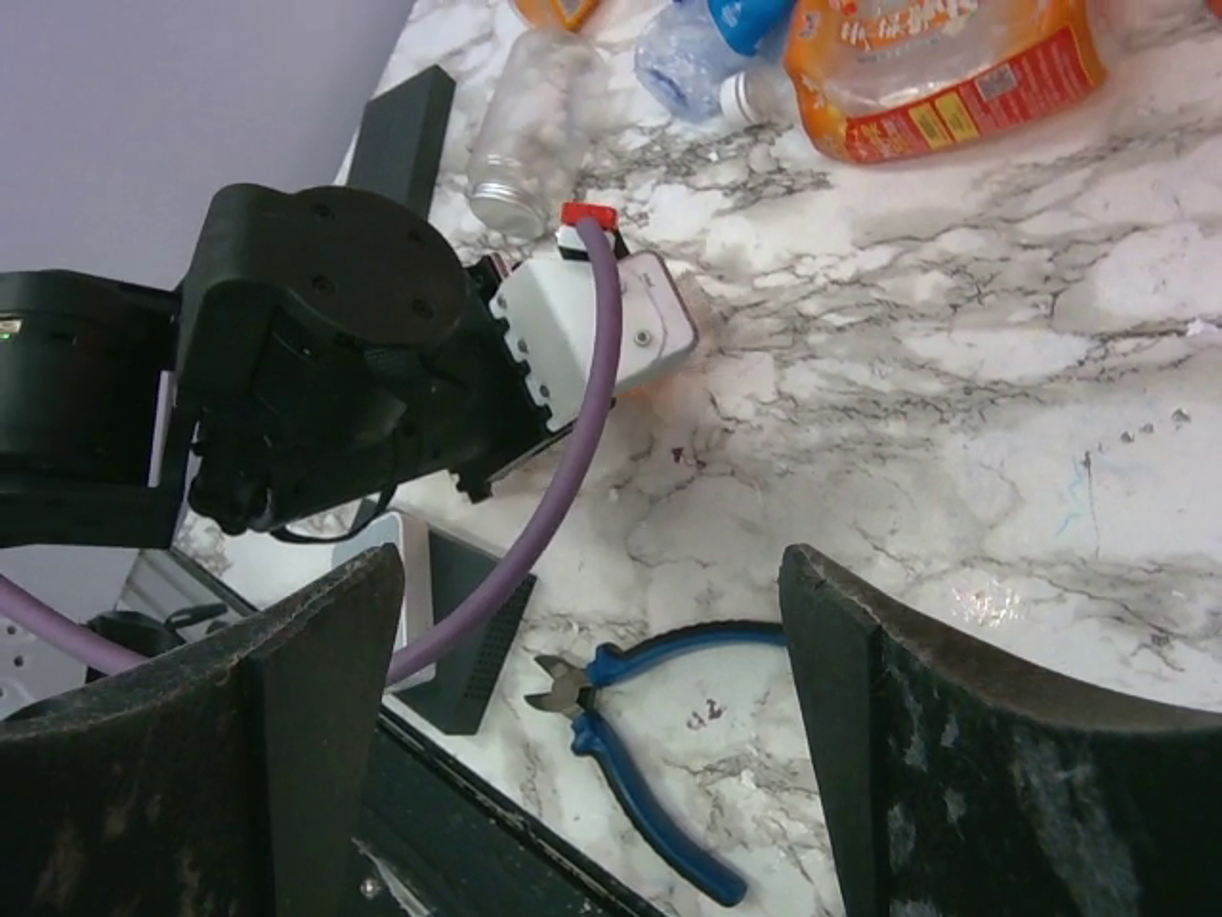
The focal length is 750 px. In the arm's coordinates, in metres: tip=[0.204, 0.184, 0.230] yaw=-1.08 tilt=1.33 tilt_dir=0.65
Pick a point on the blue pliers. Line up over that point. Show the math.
Blue pliers: pixel (575, 686)
Spot straight below the gripper: (896, 680)
Gap right in the picture: about -0.156 m
Gap up in the picture: about 0.009 m
Picture right, in the arm's axes = (cos(yaw), sin(yaw)) = (cos(-1.08), sin(-1.08)) = (0.471, -0.882)
Picture up, in the arm's axes = (-sin(yaw), cos(yaw)) = (0.882, 0.471)
Move = gap right * picture right + gap up * picture up = -0.156 * (0.471, -0.882) + 0.009 * (0.882, 0.471) = (-0.066, 0.142) m
New position = tip + move = (0.204, 0.184) + (-0.066, 0.142) = (0.138, 0.326) m
Length of the move = sqrt((-0.066)^2 + 0.142^2) = 0.157 m
Lined up to begin with (within 0.02 m)? 0.157 >= 0.02, so no
